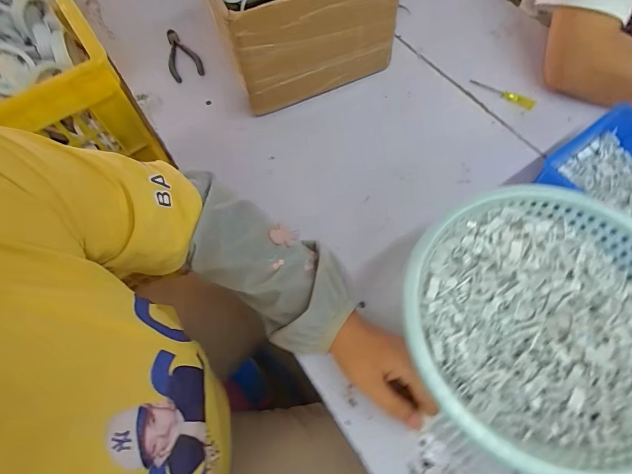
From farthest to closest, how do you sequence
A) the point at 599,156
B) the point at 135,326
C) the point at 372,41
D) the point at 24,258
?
the point at 372,41 > the point at 599,156 > the point at 135,326 > the point at 24,258

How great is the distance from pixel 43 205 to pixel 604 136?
1.927ft

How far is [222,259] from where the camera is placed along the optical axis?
0.37m

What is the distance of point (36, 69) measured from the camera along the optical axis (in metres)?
0.58

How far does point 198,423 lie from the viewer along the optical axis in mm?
301

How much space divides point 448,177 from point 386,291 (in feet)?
0.59

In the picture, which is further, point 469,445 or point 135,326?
point 469,445

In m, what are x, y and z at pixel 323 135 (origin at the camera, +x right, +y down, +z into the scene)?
(0.011, -0.145, 0.526)

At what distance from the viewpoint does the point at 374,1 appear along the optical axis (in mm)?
465

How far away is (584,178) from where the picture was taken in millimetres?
437

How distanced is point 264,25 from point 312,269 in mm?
282

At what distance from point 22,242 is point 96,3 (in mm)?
691

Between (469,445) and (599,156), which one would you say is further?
(599,156)

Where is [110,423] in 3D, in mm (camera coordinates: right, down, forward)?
(-128, 117, 229)

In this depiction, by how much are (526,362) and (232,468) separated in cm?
39.3

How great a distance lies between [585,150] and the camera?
0.46 meters

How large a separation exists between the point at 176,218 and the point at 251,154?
21.5cm

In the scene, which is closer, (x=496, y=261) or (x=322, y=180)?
(x=496, y=261)

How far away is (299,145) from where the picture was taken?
0.53 m

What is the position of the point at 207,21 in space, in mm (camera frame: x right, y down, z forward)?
(-204, -405, 688)

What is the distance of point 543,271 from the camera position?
1.164 feet

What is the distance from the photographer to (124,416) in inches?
9.39

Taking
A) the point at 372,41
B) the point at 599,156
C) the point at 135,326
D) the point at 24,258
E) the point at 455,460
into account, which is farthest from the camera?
the point at 372,41
